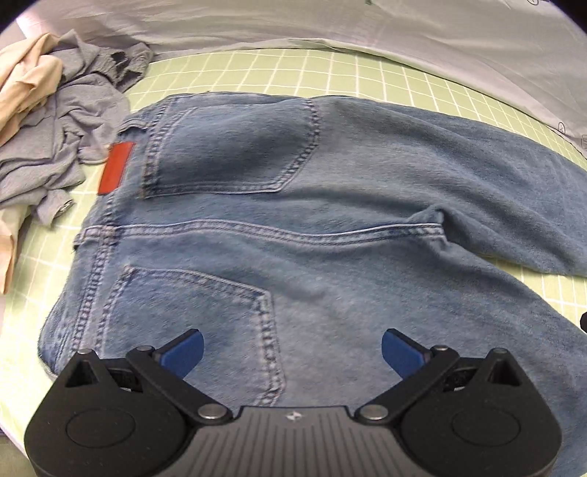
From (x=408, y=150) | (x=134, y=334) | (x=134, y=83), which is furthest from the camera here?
(x=134, y=83)

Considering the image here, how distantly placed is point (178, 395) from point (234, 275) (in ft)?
0.428

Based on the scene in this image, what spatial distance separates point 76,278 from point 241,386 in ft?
0.557

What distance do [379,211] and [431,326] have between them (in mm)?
103

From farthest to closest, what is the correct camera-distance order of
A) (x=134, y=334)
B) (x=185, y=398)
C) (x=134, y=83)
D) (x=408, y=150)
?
1. (x=134, y=83)
2. (x=408, y=150)
3. (x=134, y=334)
4. (x=185, y=398)

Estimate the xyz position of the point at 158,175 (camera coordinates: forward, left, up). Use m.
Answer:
(0.192, 0.106, 0.072)

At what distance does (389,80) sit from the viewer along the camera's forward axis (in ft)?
1.074

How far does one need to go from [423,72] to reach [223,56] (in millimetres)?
343

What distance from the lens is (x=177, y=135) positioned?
195mm

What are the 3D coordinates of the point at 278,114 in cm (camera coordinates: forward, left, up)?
(21.5, 1.1, 13.2)

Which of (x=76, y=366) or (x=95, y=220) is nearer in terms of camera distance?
(x=76, y=366)

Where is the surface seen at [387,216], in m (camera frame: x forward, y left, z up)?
(0.214, -0.080, 0.040)

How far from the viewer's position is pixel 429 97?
1.037 feet

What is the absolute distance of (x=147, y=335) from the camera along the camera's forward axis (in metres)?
0.178

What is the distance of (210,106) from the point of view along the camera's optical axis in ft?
0.794

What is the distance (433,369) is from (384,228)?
0.131 m

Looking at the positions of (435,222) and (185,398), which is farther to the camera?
(435,222)

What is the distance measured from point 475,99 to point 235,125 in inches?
16.60

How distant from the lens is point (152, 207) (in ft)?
0.679

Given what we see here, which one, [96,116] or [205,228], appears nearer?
[205,228]

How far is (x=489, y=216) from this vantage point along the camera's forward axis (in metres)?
0.222

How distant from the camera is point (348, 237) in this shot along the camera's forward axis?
0.199 m

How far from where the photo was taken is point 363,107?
237 millimetres
